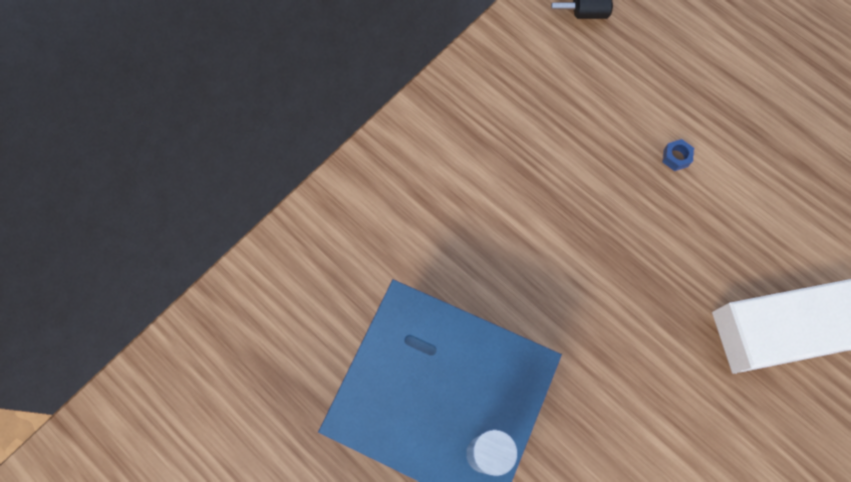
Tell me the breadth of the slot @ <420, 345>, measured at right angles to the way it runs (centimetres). 0.5 centimetres.
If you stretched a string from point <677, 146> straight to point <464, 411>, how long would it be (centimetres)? 22.5 centimetres.
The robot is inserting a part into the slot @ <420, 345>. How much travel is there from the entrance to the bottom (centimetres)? 0.3 centimetres.
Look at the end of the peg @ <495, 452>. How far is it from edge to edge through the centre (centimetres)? 1.5 centimetres.
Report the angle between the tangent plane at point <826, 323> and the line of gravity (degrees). 90 deg.
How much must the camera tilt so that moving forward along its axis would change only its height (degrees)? 18 deg.
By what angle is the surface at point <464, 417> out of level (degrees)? 0 deg.
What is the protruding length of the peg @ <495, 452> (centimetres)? 5.5 centimetres.
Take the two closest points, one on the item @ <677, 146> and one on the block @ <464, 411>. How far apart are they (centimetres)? 15.4 centimetres.
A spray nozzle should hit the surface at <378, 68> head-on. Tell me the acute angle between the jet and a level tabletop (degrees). 0 deg.
